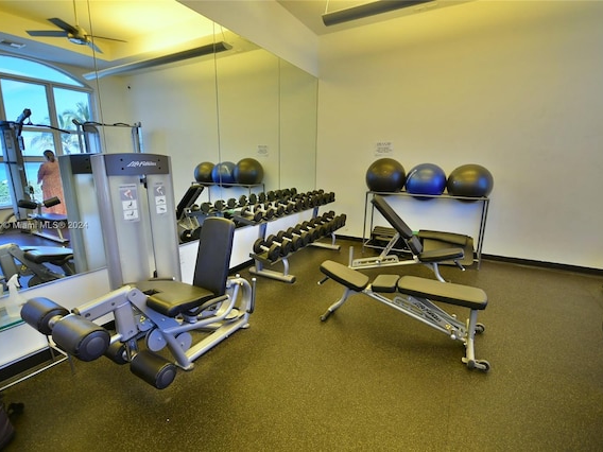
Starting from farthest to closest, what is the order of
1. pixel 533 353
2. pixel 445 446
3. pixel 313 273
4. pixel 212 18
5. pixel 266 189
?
pixel 266 189, pixel 313 273, pixel 212 18, pixel 533 353, pixel 445 446

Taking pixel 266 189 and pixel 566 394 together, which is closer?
pixel 566 394

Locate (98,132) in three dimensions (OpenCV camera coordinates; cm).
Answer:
(-137, -63, 202)

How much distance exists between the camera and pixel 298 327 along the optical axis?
88.0 inches

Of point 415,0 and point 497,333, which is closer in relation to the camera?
point 497,333

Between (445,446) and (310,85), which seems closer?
(445,446)

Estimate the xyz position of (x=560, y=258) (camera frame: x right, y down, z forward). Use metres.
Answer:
(2.90, 0.36, 3.55)

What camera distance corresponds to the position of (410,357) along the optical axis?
1.93 meters

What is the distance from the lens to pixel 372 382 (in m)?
1.70

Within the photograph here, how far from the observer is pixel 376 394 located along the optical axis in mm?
1613

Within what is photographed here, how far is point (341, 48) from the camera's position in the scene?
13.9 ft

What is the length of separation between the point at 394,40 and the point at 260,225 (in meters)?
2.87

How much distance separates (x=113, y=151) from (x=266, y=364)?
181cm

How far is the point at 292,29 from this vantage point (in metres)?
3.80

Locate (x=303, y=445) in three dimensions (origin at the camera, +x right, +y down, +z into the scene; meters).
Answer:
(0.00, 0.94, 1.32)

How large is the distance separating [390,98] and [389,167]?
98 cm

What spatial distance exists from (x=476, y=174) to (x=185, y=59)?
10.4 ft

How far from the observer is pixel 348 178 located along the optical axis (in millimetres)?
4517

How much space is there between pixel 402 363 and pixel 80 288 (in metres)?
2.09

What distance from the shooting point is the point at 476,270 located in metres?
3.51

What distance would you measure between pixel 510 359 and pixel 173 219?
2294mm

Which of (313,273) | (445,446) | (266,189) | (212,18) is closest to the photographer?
(445,446)

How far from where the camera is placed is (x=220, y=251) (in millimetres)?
1743
